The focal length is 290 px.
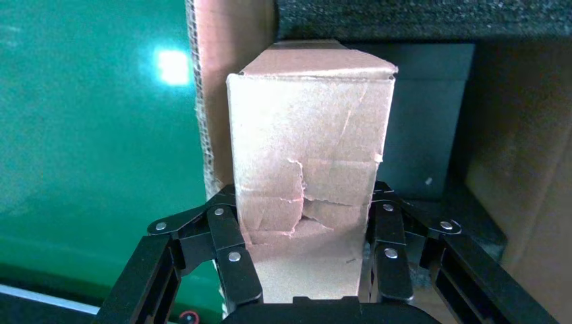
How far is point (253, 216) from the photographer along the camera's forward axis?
12.7 cm

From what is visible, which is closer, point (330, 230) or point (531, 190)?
point (330, 230)

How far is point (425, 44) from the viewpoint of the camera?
0.343 meters

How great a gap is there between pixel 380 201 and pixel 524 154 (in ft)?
0.967

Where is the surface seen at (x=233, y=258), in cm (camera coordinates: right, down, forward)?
(-1.8, 3.1, 9.7)

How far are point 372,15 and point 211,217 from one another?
232 millimetres

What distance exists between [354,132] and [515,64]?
34.9cm

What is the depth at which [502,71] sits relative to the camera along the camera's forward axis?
0.358 m

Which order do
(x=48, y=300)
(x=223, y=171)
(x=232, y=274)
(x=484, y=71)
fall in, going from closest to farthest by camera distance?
1. (x=232, y=274)
2. (x=223, y=171)
3. (x=484, y=71)
4. (x=48, y=300)

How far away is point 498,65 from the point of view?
0.365 meters

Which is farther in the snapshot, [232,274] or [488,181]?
[488,181]

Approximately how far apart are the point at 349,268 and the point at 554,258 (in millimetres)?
276

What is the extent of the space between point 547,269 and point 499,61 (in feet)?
0.804

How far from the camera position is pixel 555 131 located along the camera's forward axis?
28.4 cm

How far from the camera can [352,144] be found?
11.0 cm

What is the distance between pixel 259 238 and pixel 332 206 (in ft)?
0.119

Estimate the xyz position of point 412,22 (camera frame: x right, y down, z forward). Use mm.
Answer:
(111, -126, 257)

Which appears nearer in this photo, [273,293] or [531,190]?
[273,293]

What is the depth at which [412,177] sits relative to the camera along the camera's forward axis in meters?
0.426

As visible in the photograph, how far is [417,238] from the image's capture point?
0.399ft

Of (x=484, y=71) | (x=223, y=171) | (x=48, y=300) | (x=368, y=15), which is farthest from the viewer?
(x=48, y=300)

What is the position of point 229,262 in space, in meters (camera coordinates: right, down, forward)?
(-0.019, 0.032, 0.095)

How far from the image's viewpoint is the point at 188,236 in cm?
11.7
